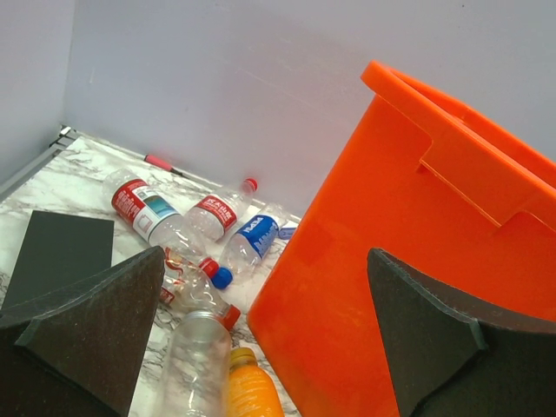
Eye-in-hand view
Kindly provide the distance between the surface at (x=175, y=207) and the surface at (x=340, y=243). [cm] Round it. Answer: 37 centimeters.
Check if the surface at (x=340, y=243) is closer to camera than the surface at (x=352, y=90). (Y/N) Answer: Y.
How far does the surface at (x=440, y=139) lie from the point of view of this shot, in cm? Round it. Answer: 26 centimeters.
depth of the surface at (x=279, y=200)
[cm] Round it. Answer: 77 centimeters.
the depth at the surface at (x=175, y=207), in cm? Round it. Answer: 62 centimeters.
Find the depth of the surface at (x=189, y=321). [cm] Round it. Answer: 40 centimeters.
